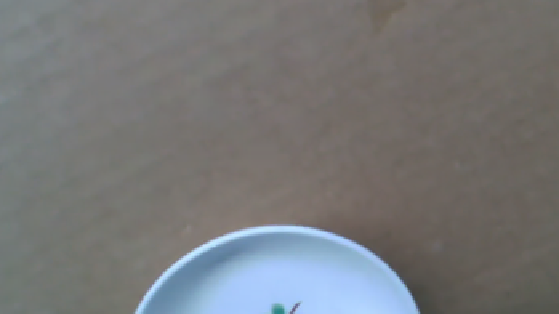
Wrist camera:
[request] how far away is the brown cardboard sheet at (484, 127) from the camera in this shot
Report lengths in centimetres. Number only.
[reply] 23.7
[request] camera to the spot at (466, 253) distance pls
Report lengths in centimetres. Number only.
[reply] 25.9
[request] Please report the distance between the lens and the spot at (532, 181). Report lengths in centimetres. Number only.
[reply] 24.6
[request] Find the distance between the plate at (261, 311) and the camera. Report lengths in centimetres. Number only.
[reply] 25.5
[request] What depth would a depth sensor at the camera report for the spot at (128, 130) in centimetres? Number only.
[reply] 23.8
